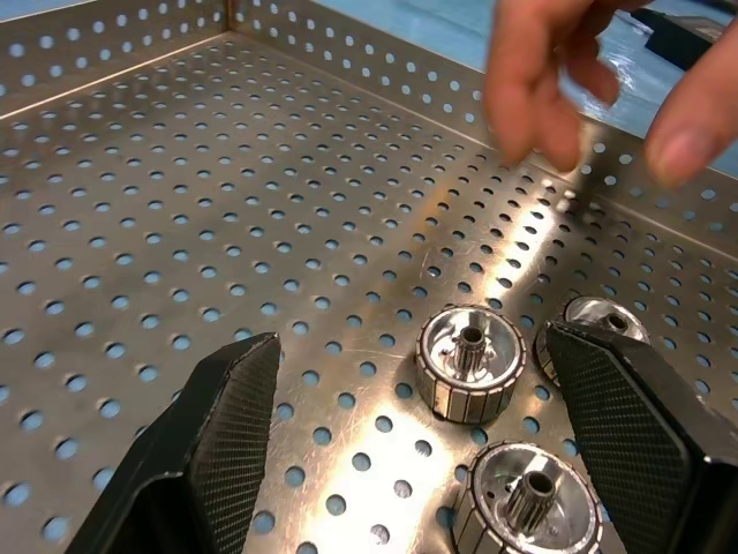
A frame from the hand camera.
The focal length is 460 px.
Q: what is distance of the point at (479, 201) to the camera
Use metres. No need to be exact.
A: 0.29 meters.
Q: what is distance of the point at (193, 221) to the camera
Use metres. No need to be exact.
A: 0.25 meters.
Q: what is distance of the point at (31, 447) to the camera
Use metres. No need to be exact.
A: 0.17 meters.
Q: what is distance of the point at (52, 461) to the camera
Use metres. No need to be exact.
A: 0.17 meters.
